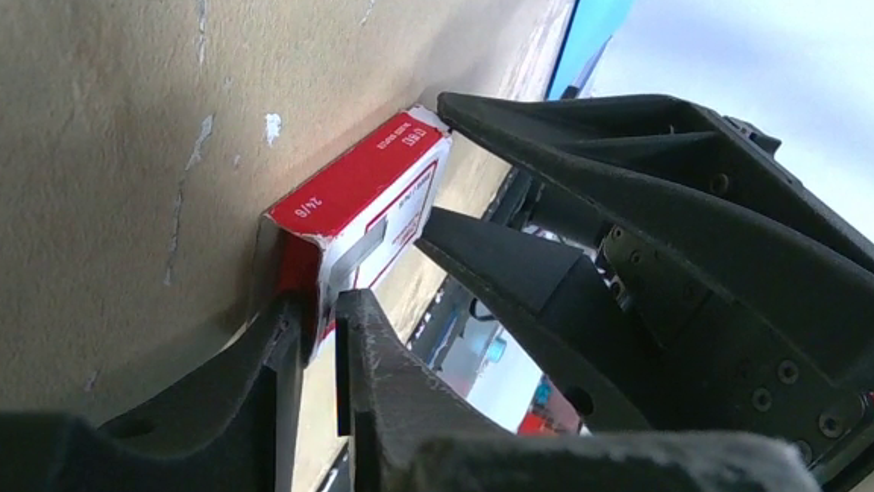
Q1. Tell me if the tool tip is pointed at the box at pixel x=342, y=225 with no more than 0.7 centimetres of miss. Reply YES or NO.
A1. NO

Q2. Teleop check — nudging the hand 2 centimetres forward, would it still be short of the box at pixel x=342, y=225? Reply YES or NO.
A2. NO

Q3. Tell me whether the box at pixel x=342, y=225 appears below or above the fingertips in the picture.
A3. above

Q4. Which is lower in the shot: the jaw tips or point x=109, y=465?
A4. point x=109, y=465

